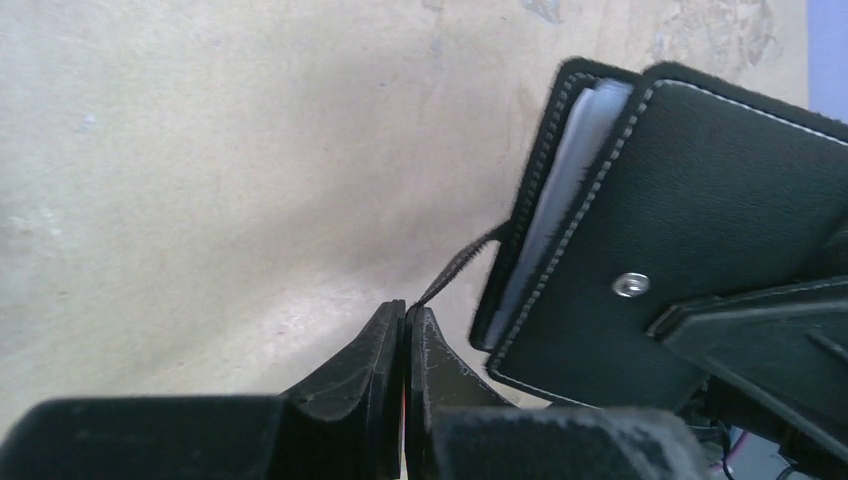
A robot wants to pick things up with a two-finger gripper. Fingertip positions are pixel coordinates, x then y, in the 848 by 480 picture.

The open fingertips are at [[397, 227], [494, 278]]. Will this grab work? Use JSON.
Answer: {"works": true}

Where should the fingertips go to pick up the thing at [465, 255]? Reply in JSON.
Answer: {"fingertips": [[410, 261], [489, 257]]}

